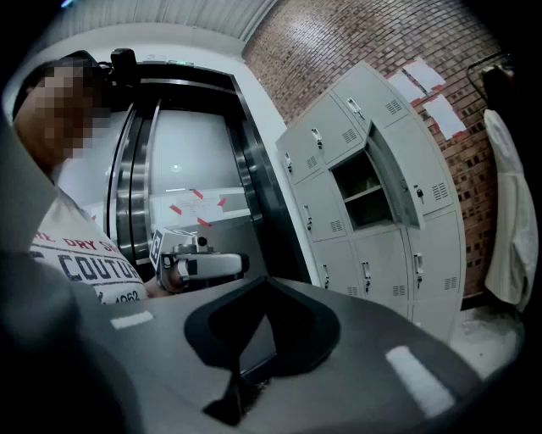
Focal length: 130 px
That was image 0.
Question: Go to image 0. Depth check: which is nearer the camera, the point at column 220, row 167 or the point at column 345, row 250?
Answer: point at column 345, row 250

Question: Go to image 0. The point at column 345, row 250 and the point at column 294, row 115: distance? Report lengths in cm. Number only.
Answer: 157.1

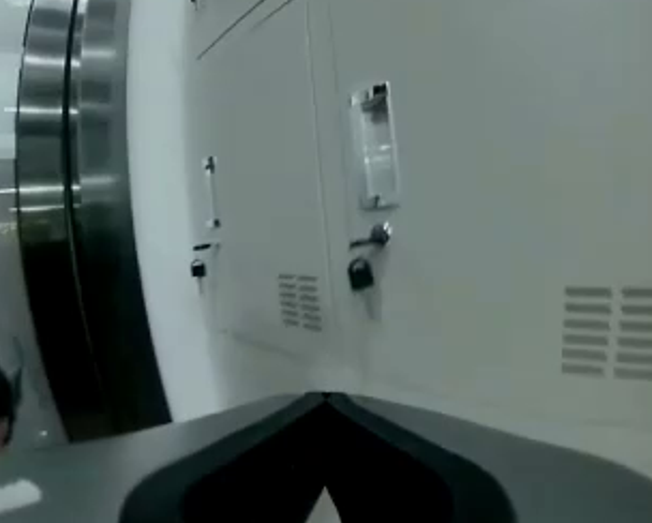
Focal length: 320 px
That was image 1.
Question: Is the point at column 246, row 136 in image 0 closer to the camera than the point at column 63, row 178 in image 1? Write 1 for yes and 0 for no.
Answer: 0

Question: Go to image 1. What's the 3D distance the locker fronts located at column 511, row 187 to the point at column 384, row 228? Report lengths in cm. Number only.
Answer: 10.8

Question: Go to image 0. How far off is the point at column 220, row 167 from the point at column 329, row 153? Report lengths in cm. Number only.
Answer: 81.7

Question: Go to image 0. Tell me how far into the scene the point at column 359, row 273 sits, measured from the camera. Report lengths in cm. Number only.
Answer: 65.2

